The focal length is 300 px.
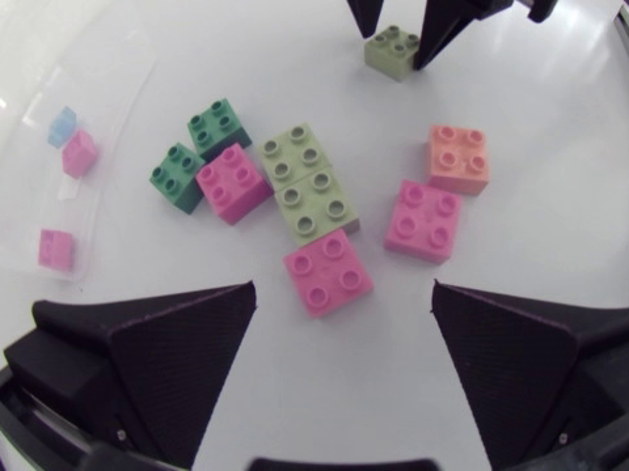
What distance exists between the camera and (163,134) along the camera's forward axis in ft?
0.65

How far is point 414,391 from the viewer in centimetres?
12.7

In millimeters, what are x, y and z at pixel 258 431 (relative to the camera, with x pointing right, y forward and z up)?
(-32, 135, -107)

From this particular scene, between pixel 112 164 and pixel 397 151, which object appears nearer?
pixel 397 151

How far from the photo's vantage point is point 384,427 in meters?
0.12

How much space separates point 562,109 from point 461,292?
0.19 m

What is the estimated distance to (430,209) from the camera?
130mm

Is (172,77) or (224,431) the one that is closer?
(224,431)

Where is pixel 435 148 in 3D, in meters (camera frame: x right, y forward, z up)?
(0.062, 0.138, 0.044)

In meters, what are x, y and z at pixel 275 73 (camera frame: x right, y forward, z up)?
(-0.031, 0.193, 0.117)

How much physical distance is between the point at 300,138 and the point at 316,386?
12.7 centimetres

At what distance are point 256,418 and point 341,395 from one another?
0.159 feet

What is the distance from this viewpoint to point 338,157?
0.544 ft

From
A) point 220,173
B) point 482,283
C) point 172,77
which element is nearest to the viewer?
point 482,283

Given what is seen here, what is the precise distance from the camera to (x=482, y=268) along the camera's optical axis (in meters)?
0.14

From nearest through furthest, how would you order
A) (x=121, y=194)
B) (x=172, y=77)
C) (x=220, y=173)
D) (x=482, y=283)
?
(x=482, y=283)
(x=220, y=173)
(x=121, y=194)
(x=172, y=77)

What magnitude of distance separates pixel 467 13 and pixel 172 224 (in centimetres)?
20.4

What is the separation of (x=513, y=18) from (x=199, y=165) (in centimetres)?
30.0

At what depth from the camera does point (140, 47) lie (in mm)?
252

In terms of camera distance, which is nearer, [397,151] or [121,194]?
[397,151]

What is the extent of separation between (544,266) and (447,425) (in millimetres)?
101

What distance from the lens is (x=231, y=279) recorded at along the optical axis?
159 mm

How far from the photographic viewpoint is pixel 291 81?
18.8cm
